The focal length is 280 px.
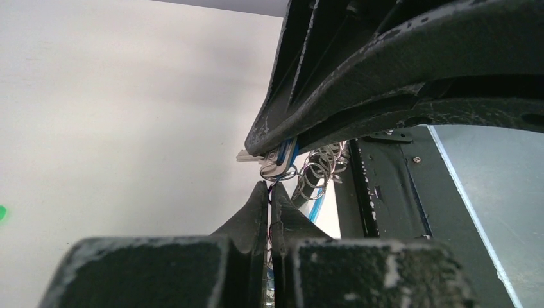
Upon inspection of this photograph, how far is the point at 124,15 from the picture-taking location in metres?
0.519

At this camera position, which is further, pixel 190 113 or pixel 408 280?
pixel 190 113

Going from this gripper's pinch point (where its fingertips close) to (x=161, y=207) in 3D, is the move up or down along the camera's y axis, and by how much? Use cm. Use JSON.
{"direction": "down", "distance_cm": 3.6}

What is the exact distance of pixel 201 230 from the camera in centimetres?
27.4

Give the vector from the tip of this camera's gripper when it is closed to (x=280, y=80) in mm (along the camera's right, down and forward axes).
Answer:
(5, -54, -15)

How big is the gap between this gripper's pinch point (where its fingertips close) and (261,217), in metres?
0.055

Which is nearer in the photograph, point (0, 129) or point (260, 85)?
point (0, 129)

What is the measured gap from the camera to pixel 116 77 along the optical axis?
0.403m

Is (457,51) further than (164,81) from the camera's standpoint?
No

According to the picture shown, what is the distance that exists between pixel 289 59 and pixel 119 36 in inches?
18.18

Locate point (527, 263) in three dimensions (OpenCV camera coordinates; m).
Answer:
(0.269, 0.114, 0.292)

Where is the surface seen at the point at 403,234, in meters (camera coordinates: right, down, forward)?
(0.140, 0.085, 0.298)

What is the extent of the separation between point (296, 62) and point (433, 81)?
64 mm

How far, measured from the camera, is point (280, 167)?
12.5cm

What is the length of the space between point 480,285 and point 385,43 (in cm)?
31.0

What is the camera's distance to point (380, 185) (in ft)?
1.106

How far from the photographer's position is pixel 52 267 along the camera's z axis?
23.6 cm

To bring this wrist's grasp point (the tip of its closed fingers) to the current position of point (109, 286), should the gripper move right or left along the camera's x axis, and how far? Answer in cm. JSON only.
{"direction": "left", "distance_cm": 1.6}

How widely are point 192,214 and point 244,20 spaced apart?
44.1 cm

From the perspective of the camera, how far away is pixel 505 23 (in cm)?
4.9

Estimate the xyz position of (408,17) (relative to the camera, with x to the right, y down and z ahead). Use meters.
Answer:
(0.036, -0.038, 0.075)

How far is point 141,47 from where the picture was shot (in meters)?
0.458

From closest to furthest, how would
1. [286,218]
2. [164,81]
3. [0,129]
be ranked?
[286,218]
[0,129]
[164,81]

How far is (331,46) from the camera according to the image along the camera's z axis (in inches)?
4.36

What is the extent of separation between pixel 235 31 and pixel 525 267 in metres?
0.552

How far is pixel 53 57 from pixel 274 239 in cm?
50.5

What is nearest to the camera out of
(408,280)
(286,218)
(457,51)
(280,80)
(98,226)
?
(408,280)
